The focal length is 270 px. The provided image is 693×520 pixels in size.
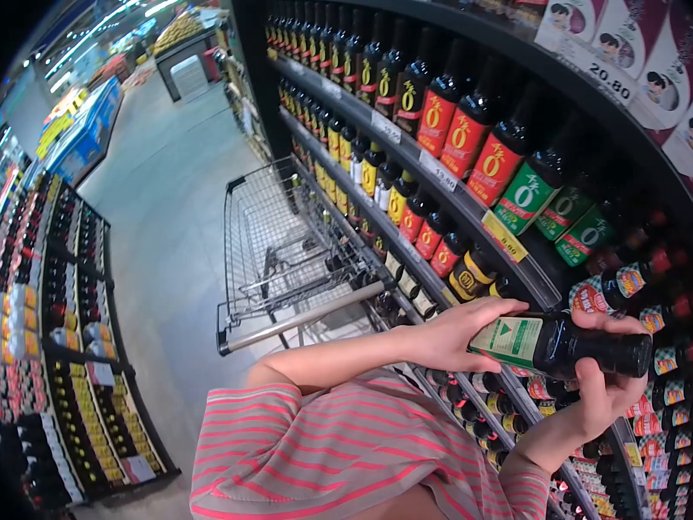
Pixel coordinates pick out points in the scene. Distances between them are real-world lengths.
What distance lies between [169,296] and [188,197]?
33.12 inches

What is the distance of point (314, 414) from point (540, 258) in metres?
0.435

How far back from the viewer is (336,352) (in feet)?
1.040

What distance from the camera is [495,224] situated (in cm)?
37.2

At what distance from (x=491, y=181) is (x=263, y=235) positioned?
1.048 metres

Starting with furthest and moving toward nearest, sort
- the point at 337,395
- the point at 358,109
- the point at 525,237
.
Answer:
the point at 358,109
the point at 525,237
the point at 337,395

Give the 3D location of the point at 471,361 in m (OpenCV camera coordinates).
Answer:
(0.143, 0.117, 0.268)

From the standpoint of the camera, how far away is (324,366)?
0.312m

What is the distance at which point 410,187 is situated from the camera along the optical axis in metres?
0.604

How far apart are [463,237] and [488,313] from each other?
0.905 feet

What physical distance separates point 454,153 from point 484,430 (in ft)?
3.623

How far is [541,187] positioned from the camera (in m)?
0.268

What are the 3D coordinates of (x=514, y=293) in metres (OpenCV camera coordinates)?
(0.303, 0.058, 0.411)

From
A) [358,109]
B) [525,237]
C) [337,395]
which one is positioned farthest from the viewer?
[358,109]

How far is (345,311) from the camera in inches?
57.01

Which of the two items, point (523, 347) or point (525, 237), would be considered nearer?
point (523, 347)

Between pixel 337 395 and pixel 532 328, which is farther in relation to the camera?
pixel 337 395

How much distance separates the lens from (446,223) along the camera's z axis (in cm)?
53.1

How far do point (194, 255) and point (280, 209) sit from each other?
0.894m

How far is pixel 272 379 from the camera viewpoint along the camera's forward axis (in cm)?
31.1

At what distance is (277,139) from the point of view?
1.180 meters

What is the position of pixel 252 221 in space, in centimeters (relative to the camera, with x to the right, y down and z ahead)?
(-45.2, -18.6, 121.6)

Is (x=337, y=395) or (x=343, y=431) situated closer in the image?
(x=343, y=431)
